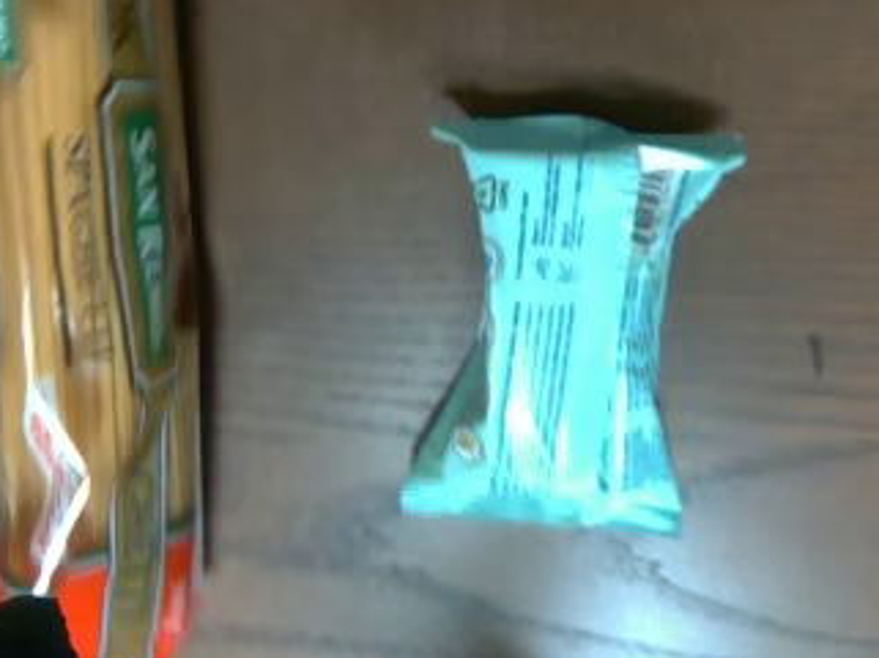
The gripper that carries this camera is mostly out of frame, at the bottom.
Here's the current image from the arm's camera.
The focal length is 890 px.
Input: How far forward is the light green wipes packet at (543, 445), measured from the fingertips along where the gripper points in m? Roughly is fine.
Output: 0.15 metres
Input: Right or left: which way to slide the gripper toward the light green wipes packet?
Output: Right
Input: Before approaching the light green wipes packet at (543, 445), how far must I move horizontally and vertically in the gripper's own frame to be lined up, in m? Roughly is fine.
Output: Right by 0.02 metres, then down by 0.07 metres
